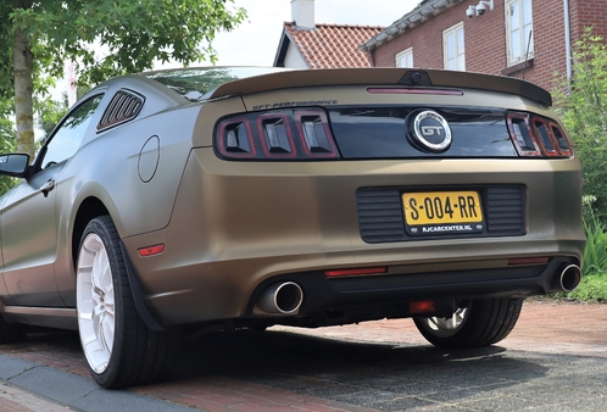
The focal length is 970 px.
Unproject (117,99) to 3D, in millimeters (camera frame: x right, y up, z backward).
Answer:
(-1003, 575, -5225)

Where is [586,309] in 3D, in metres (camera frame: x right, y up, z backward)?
(2.47, -0.90, -8.50)

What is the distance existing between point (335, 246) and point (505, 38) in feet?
56.8

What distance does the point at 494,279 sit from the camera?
171 inches

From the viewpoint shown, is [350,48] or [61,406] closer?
[61,406]

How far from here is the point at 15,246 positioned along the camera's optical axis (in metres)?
6.34

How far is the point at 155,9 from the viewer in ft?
34.3

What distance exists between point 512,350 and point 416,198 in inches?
65.2

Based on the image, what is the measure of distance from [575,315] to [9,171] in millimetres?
4633

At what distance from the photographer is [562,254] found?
178 inches

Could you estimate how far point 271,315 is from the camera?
3997 millimetres

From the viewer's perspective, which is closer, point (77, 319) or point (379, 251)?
point (379, 251)

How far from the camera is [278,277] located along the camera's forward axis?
3987 millimetres

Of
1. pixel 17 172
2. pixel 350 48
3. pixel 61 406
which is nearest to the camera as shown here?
pixel 61 406

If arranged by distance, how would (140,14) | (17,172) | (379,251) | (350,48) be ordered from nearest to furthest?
1. (379,251)
2. (17,172)
3. (140,14)
4. (350,48)

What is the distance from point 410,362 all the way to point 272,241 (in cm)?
152

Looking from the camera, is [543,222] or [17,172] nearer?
[543,222]

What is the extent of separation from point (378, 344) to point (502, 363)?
1371 millimetres

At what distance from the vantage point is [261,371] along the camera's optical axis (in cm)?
509

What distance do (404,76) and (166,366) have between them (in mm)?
1769

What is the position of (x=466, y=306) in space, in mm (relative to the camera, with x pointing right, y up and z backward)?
(842, -520, -5044)

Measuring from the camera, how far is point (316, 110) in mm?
4173

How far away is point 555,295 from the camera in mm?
9410
